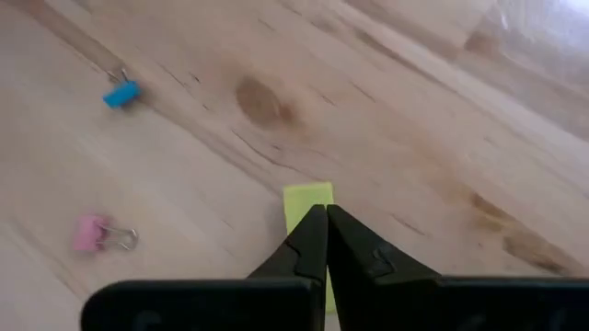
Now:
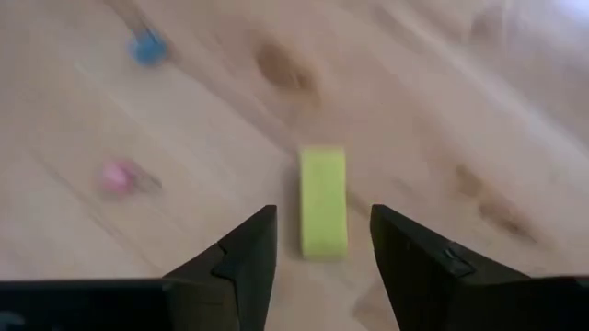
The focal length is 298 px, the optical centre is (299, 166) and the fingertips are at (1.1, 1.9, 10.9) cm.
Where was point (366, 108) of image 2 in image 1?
[357, 138]
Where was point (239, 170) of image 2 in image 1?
[220, 215]
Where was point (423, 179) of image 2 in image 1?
[431, 213]
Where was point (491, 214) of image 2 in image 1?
[522, 249]
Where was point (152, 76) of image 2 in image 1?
[127, 122]
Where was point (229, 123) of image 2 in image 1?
[209, 165]
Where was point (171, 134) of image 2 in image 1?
[147, 181]
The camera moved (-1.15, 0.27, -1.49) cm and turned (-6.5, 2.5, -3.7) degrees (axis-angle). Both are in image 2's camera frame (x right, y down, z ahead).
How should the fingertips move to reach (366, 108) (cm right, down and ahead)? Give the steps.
Same point in image 1: (357, 138)
Lens distortion: small
With the camera's turn undone = (357, 138) rotated by (6.5, -2.5, 3.7) degrees = (347, 107)
Shift in x = 347 - 366 = -19 px
Pixels from centre = 347 - 299 = 48 px
Depth = (focal length * move right - pixels from centre * move ahead) / shift = (298 * (-1.15) - 48 * (-1.49)) / (-19) = (-342.7 - (-71.52)) / (-19) = -271.18 / (-19) = 14.3 cm
Right of the camera = (x - centre x) * depth / focal length = (366 - 299) * 14.3 / 298 = 3.2 cm
Down from the camera = (y - centre y) * depth / focal length = (108 - 166) * 14.3 / 298 = -2.8 cm
From the fingertips = (right, down, depth) - fingertips = (3.2, -2.8, 14.3) - (1.1, 1.9, 10.9) = (2.1, -4.7, 3.4) cm
Between the fingers? no
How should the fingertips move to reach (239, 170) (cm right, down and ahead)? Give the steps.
Same point in image 1: (220, 215)
Lens distortion: small
With the camera's turn undone = (220, 215) rotated by (6.5, -2.5, 3.7) degrees = (205, 176)
Shift in x = 205 - 239 = -34 px
Pixels from centre = 205 - 299 = -94 px
Depth = (focal length * move right - pixels from centre * move ahead) / shift = (298 * (-1.15) - (-94) * (-1.49)) / (-34) = (-342.7 - 140.06) / (-34) = -482.76 / (-34) = 14.2 cm
Right of the camera = (x - centre x) * depth / focal length = (239 - 299) * 14.2 / 298 = -2.9 cm
Down from the camera = (y - centre y) * depth / focal length = (170 - 166) * 14.2 / 298 = 0.2 cm
From the fingertips = (right, down, depth) - fingertips = (-2.9, 0.2, 14.2) - (1.1, 1.9, 10.9) = (-4.0, -1.7, 3.3) cm
Between the fingers? no
